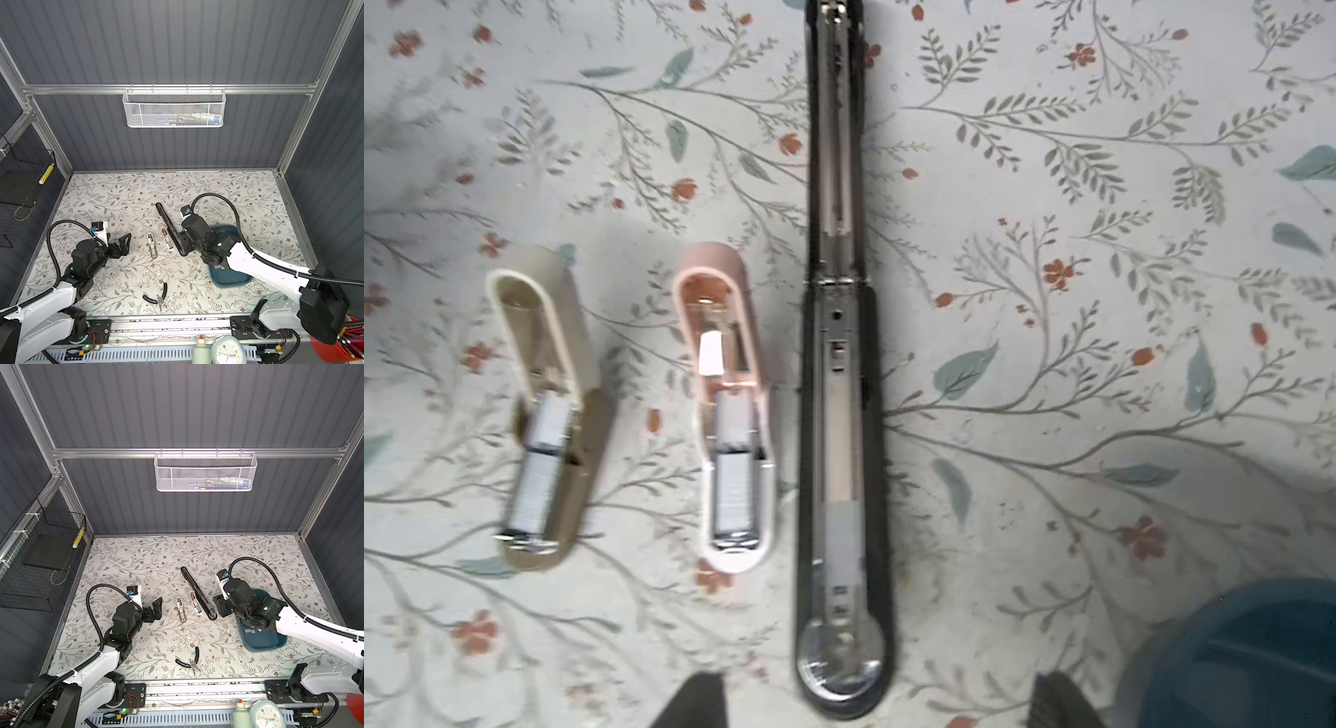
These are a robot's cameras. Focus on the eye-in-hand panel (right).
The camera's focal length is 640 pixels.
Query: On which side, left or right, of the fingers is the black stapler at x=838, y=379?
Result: Left
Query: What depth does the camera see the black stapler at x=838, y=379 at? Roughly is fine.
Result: 237 mm
